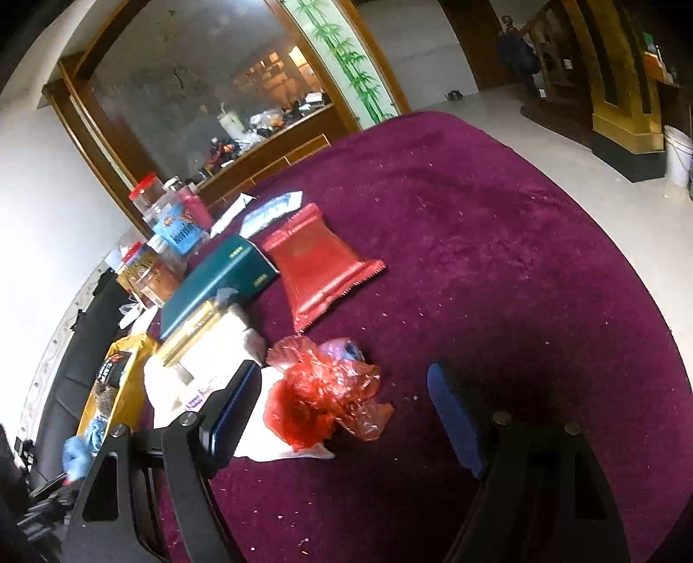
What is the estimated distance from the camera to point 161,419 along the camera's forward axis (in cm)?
19.2

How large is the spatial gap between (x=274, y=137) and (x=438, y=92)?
142.91 inches

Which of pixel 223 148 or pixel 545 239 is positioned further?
pixel 223 148

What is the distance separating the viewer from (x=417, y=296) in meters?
0.18

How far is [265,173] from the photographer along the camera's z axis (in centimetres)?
112.3

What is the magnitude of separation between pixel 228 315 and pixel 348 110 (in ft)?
3.62

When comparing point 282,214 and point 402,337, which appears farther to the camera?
point 282,214

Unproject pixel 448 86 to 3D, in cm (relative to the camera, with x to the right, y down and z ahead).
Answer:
(159.6, -318.8, 299.5)

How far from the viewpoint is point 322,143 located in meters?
1.05

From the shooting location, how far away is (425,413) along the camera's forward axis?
0.12 meters

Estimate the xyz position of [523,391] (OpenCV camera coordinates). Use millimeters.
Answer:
(88, 49, 103)

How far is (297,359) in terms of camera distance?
0.485ft

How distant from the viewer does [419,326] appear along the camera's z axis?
0.535ft

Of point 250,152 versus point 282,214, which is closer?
point 282,214

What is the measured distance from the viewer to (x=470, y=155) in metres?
0.27

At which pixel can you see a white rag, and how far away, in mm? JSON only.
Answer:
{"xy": [253, 431], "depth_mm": 138}

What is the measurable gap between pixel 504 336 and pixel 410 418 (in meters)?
0.07

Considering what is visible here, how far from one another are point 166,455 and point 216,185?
1392mm
